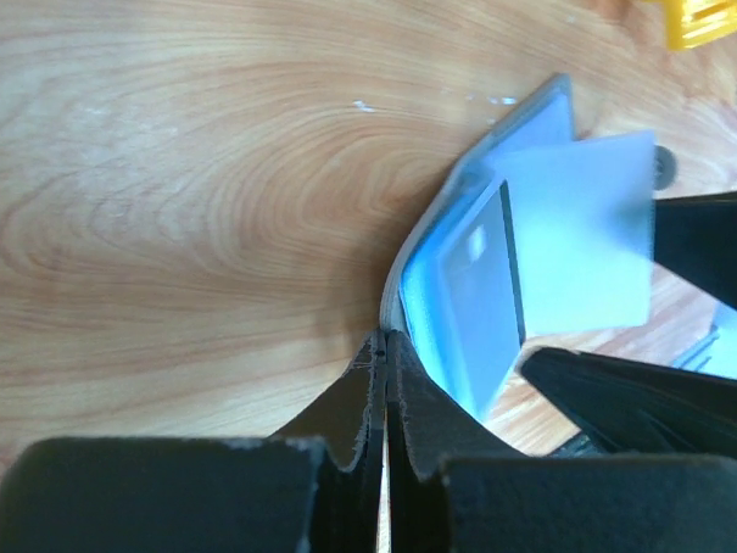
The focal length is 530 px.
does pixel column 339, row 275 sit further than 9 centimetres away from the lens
Yep.

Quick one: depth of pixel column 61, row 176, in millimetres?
~105 millimetres.

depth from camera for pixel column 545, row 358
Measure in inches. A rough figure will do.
~6 inches.

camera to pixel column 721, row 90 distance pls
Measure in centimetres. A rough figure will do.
~42 centimetres.

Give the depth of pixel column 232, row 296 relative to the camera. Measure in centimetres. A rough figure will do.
~14 centimetres.

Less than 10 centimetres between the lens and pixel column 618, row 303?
Nope.

